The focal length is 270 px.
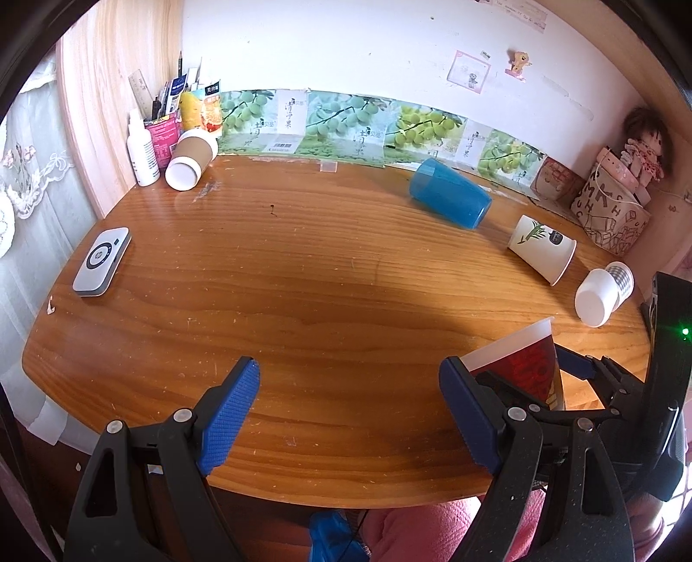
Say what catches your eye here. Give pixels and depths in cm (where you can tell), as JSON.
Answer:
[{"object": "white bottle", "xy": [142, 151], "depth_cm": 27.6}, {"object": "pen holder", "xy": [167, 130], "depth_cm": 29.8}, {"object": "wooden table", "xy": [303, 281], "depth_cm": 24.1}, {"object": "printed bag", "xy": [610, 216]}]

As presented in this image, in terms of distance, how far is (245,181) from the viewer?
336mm

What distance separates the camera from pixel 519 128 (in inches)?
15.31

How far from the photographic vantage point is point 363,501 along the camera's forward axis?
0.443 ft

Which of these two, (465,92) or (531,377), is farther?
(465,92)

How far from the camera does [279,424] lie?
0.162 m

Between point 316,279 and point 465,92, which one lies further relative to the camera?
point 465,92

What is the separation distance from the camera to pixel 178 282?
22.1 cm

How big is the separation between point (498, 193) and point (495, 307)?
30.4cm

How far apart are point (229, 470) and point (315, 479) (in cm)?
5.9

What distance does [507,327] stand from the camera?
23.8 cm

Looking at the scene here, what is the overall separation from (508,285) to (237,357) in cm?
29.7

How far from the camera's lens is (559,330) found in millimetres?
245

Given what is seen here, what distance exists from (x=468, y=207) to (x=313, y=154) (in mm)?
265

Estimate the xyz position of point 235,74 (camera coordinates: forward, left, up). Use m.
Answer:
(0.346, 0.211, 0.406)

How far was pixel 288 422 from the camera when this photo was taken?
0.164 meters

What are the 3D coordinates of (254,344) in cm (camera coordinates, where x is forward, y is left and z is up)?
(19.7, 7.2, -4.4)

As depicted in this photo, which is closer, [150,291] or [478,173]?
[150,291]
